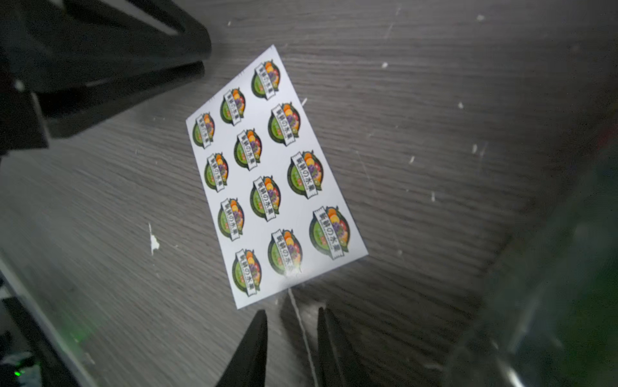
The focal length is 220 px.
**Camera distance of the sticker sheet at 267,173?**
~115 mm.

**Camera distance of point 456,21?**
~86 mm.

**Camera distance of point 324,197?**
~101 mm.

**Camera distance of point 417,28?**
~92 mm.

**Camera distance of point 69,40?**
~68 mm.

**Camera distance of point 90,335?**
~162 mm.

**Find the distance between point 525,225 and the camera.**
~73 mm.

